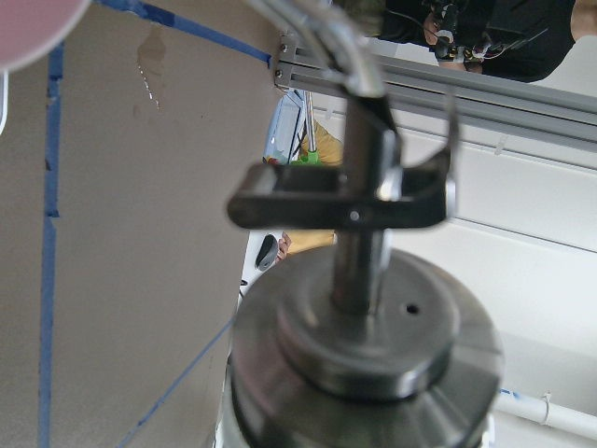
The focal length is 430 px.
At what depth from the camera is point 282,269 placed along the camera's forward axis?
16.5 centimetres

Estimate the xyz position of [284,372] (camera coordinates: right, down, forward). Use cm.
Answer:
(-0.5, 4.7, 13.6)

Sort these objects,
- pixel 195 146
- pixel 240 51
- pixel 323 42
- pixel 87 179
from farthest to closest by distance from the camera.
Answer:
pixel 240 51 > pixel 195 146 > pixel 87 179 > pixel 323 42

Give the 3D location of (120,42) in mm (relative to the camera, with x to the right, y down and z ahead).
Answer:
(-115, -116, 277)

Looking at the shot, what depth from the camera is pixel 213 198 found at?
49.7 centimetres

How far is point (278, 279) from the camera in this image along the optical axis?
0.161 metres

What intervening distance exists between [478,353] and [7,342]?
10.06 inches

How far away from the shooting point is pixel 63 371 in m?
0.310

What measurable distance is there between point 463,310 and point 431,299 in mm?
13

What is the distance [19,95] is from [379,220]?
197mm

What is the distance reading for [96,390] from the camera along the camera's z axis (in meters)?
0.360

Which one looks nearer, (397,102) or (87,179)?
(87,179)

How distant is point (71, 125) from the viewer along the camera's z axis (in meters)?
0.255

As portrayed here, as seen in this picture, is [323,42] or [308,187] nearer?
[323,42]

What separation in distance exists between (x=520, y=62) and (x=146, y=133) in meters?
1.329

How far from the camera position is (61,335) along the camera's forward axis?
29.7 cm

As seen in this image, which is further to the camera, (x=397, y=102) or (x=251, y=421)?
(x=397, y=102)

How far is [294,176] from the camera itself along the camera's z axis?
0.141m

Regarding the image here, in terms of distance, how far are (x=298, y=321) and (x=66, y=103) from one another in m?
0.198

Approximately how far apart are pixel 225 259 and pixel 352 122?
1.620 ft

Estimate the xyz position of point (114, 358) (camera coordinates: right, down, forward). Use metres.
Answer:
(-0.161, 0.119, 0.376)

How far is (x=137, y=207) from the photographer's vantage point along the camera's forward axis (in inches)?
13.69

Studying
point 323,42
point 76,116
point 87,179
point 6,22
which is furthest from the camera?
point 87,179
